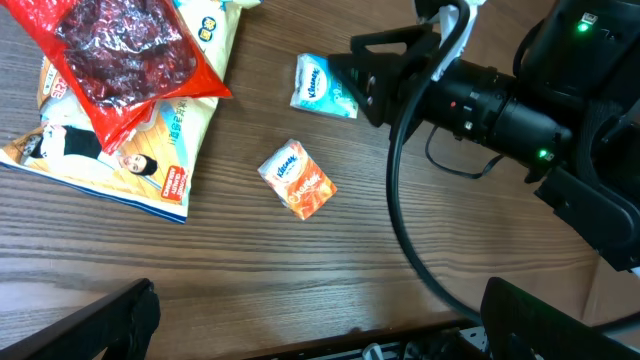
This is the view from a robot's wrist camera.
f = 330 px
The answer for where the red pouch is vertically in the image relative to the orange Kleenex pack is up.
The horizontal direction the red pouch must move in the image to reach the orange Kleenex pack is right.
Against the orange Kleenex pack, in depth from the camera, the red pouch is closer.
